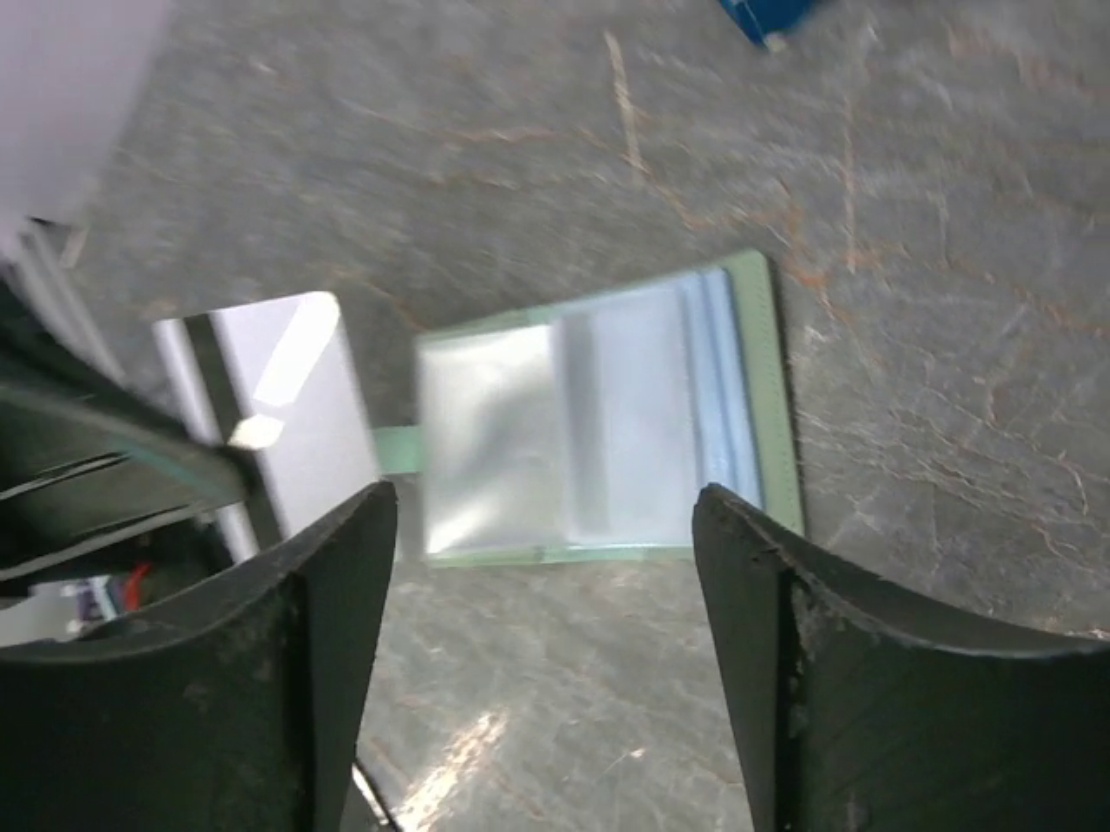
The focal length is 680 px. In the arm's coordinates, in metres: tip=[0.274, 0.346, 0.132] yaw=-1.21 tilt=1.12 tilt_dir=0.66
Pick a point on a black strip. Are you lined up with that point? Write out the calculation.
Black strip: at (226, 403)
Spot straight below the gripper: (706, 505)
Error right in the image ≈ -0.107 m
Error up in the image ≈ 0.031 m
Image right, in the arm's axes = (cos(yaw), sin(yaw)) = (cos(-1.21), sin(-1.21)) = (0.353, -0.936)
Image up, in the arm's axes = (-sin(yaw), cos(yaw)) = (0.936, 0.353)
Move = error right × image right + error up × image up = -0.107 × (0.353, -0.936) + 0.031 × (0.936, 0.353) = (-0.009, 0.111) m
Goal = tip + move = (0.274, 0.346) + (-0.009, 0.111) = (0.265, 0.457) m
Length of the move = √((-0.009)² + 0.111²) = 0.111 m
Lined up (within 0.02 m)? 0.111 ≥ 0.02, so no
